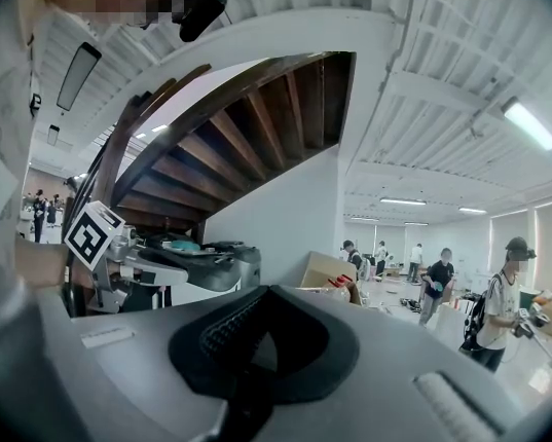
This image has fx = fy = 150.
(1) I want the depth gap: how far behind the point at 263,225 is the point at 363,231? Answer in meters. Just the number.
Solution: 2.84
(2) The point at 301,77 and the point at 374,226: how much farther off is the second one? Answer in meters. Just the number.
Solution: 3.86
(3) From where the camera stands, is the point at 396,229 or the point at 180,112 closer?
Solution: point at 180,112
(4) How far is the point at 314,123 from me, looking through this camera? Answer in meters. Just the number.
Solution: 1.32
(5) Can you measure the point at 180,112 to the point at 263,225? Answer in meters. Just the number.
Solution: 1.43
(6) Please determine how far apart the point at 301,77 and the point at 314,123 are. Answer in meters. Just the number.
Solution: 0.53
